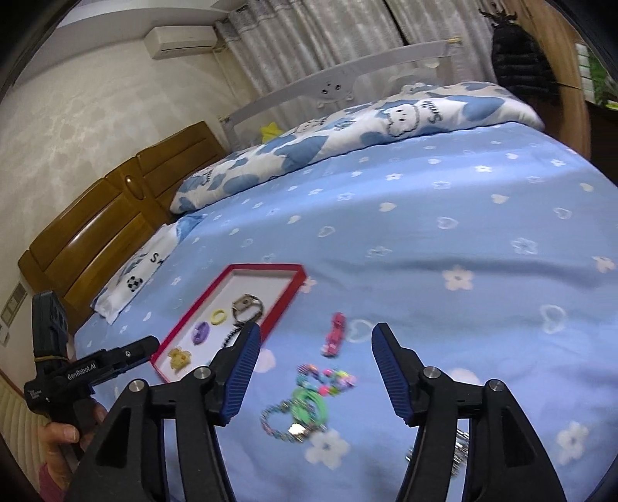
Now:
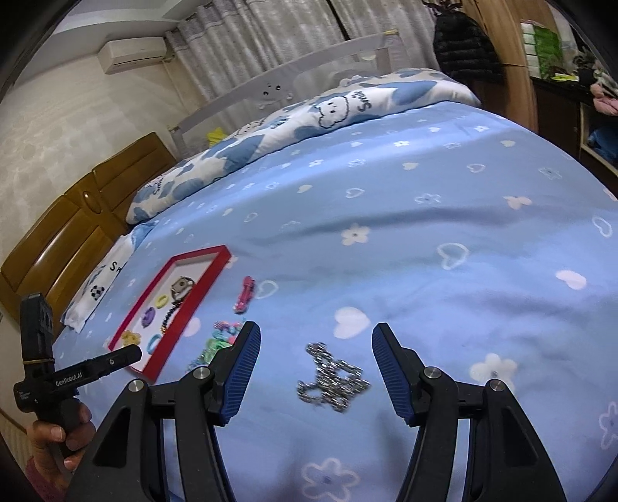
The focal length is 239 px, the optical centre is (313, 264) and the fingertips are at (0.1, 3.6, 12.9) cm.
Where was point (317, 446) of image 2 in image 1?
out of view
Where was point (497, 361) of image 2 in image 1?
[577, 429]
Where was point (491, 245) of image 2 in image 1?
[585, 312]
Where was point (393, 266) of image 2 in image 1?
[500, 323]
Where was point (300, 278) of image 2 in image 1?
[400, 323]
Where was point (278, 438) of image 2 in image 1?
out of view
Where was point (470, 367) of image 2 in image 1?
[557, 434]
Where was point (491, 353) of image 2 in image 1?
[573, 421]
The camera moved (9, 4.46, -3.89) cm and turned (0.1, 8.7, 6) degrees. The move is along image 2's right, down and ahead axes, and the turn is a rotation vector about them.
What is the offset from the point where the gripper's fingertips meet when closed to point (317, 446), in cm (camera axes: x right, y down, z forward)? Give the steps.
Same point in image 1: out of view, so can't triangulate
Depth by eye ≈ 14.8 cm
Right of the camera ≈ 0.3 cm
Down from the camera ≈ 14.4 cm
Offset = (right, down, depth) - fingertips = (0.3, 14.4, 14.8) - (0.1, 3.6, 12.9) = (0.2, 10.8, 1.9) cm
If I closed now, would that point be between the fingertips? no
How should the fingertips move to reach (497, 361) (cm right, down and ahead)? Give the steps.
Same point in image 1: (577, 429)
Lens distortion: too large to triangulate
Depth by eye ≈ 13.4 cm
Right of the camera ≈ 14.5 cm
Down from the camera ≈ 7.6 cm
Offset = (right, down, depth) - fingertips = (14.5, 7.6, 13.4) - (0.1, 3.6, 12.9) = (14.4, 4.0, 0.5) cm
If I closed now, would that point be between the fingertips? no
